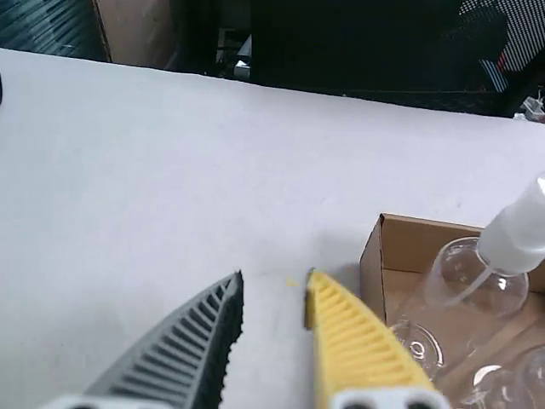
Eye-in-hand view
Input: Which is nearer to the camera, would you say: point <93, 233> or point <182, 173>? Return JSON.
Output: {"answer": "point <93, 233>"}
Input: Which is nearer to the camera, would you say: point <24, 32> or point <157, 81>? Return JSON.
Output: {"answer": "point <157, 81>"}
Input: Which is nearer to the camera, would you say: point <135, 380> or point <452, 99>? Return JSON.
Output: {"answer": "point <135, 380>"}
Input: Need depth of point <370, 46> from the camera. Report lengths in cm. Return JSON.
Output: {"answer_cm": 59.2}
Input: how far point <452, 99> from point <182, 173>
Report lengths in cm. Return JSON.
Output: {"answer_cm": 52.6}
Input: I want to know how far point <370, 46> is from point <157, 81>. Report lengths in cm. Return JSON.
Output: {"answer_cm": 33.6}
